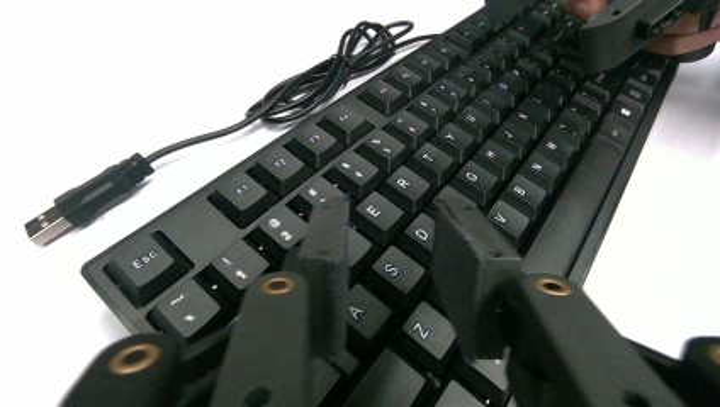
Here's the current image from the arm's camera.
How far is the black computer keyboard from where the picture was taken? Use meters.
0.175
